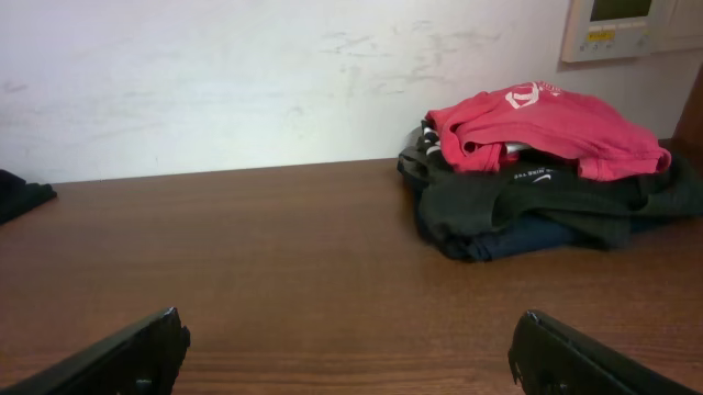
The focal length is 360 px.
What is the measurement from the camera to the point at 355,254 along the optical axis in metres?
0.40

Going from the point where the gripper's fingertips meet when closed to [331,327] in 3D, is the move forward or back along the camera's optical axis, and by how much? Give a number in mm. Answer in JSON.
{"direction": "forward", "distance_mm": 216}

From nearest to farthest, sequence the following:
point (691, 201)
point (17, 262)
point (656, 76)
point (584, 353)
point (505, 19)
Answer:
point (584, 353)
point (691, 201)
point (17, 262)
point (505, 19)
point (656, 76)

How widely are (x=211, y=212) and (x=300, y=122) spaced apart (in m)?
0.21

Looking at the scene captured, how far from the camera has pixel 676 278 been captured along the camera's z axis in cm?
32.9

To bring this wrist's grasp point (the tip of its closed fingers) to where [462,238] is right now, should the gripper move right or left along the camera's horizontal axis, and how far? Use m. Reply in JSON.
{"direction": "right", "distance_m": 0.116}

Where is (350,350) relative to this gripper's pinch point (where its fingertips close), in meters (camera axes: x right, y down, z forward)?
(0.002, 0.091, 0.194)

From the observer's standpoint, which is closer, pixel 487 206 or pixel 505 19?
pixel 487 206

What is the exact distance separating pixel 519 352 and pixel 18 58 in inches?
30.13

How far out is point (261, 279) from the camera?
374 mm

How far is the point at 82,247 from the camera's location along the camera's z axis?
457 millimetres

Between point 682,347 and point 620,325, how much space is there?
0.04 meters

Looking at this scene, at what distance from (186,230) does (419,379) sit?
35.1 centimetres

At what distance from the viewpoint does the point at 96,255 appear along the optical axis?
439 millimetres

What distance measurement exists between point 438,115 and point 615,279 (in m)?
0.29

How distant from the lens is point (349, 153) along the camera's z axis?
626mm

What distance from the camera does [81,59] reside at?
550mm

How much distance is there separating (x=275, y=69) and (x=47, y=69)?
0.36 m

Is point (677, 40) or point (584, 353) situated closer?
point (584, 353)

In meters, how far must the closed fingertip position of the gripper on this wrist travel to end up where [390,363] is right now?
0.21

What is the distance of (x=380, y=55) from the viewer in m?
0.55

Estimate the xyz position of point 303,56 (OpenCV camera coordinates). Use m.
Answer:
(-0.069, -0.215, 0.547)

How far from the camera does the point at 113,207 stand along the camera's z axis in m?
0.55

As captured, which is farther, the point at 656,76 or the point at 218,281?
the point at 656,76

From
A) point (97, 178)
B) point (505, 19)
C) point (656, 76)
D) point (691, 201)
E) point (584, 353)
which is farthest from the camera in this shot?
point (97, 178)

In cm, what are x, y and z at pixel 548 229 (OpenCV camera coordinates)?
(20.4, 3.4, 36.1)

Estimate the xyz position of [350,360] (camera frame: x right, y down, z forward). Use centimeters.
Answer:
(0.2, 13.0, 28.1)
